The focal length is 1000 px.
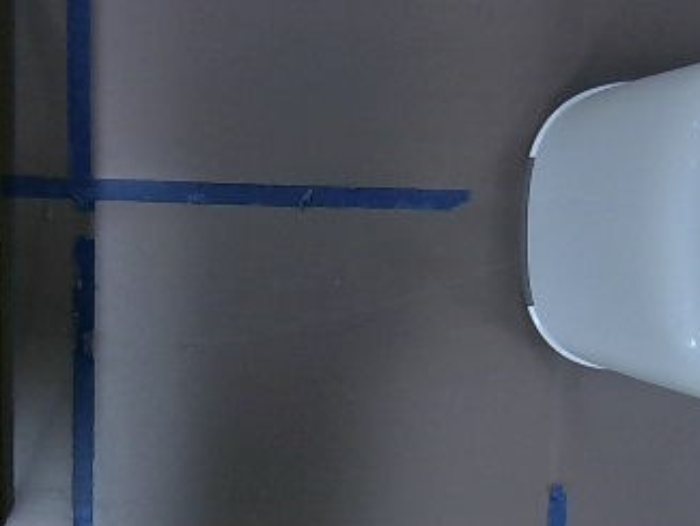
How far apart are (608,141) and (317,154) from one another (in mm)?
138

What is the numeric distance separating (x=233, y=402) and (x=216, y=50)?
16.4 centimetres

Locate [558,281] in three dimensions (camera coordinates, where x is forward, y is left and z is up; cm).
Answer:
(44.9, -9.3, -0.8)

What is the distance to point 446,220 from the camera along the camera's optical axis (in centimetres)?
48.9

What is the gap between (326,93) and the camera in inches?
18.78

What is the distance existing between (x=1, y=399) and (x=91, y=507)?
0.067 m

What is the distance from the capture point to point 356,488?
0.488 m

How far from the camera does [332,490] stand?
486 mm

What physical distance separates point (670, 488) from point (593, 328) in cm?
14.5

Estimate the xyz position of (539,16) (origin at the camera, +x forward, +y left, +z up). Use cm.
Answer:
(49.1, -8.9, 11.6)

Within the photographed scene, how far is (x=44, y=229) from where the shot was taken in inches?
18.03

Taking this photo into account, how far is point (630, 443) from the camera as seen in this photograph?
50.9 cm

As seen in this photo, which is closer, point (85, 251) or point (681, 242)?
point (681, 242)

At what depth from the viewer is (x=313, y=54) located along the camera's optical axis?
47.5cm

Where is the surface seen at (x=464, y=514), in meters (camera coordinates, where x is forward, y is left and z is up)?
(0.497, -0.058, -0.127)

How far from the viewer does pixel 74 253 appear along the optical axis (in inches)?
18.13

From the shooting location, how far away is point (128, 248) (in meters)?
0.465

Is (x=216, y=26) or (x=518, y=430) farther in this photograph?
(x=518, y=430)

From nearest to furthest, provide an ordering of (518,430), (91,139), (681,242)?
(681,242)
(91,139)
(518,430)

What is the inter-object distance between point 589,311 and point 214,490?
7.75 inches

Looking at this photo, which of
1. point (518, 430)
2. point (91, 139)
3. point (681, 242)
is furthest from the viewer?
point (518, 430)

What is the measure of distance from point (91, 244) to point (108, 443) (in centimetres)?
9.4
